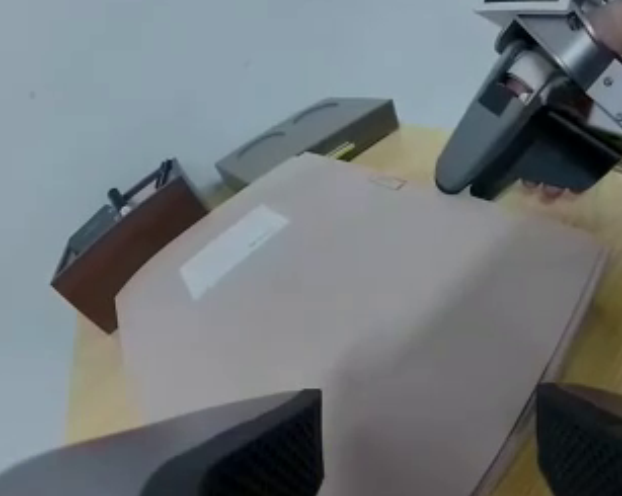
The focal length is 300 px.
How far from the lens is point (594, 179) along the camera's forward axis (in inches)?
5.94

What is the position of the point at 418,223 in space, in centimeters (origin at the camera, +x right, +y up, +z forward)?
(6.7, 1.6, 18.7)

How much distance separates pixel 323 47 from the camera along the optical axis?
507 mm

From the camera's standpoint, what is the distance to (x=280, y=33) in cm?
47.5

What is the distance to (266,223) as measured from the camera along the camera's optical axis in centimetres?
19.4

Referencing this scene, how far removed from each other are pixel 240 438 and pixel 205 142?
0.514 m

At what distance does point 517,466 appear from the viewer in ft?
0.373

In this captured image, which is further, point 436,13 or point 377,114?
point 436,13

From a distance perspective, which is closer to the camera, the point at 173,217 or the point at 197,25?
the point at 173,217

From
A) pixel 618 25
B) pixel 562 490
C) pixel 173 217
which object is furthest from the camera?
pixel 173 217

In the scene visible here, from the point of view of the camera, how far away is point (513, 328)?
0.098 m

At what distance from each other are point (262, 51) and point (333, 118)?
0.183 m

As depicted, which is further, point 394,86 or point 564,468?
point 394,86

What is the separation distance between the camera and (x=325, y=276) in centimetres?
19.1

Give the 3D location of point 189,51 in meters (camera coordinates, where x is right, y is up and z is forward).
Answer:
(-0.205, 0.290, 0.443)

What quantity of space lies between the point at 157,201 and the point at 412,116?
53.3 centimetres

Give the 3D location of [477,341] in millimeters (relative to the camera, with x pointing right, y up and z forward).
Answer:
(62, -38, 103)

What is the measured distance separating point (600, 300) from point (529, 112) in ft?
0.451

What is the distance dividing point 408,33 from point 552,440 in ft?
2.348

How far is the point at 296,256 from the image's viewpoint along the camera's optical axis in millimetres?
214

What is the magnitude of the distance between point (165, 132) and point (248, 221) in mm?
377

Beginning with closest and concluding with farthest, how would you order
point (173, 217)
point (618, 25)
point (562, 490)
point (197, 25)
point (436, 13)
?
point (562, 490)
point (618, 25)
point (173, 217)
point (197, 25)
point (436, 13)

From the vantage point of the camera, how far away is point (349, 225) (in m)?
0.214
